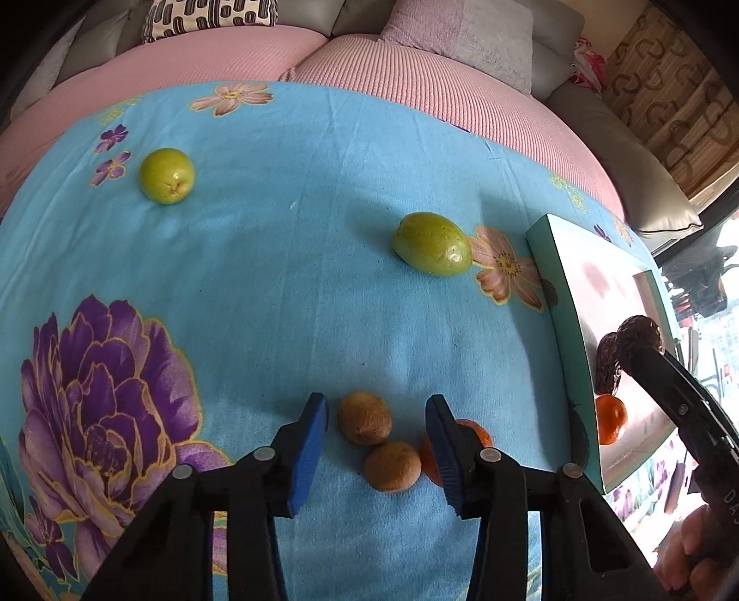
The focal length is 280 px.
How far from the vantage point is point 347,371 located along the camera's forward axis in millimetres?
139

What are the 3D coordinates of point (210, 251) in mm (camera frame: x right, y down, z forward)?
(-95, -43, 142)

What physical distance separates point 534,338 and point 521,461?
89 millimetres

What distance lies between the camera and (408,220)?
156 mm

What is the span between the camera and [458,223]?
205 mm

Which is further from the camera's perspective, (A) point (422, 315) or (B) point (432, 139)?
(B) point (432, 139)

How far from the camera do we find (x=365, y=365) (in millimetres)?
143

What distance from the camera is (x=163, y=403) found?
105 mm

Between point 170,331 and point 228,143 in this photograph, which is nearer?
point 170,331

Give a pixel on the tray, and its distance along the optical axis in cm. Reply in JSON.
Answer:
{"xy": [560, 333], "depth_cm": 18.4}

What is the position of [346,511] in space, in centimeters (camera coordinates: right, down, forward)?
(-1.3, 8.9, 11.5)

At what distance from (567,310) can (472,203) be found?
0.119 metres

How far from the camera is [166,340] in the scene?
116 millimetres

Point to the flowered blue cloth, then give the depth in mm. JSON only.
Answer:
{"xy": [277, 301], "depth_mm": 143}

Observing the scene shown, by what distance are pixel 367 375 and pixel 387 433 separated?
1.29 inches

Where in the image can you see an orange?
[483, 436]

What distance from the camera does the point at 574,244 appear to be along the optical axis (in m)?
0.234

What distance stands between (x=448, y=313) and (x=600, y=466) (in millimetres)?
154

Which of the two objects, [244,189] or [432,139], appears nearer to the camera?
[244,189]

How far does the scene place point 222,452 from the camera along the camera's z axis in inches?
4.28
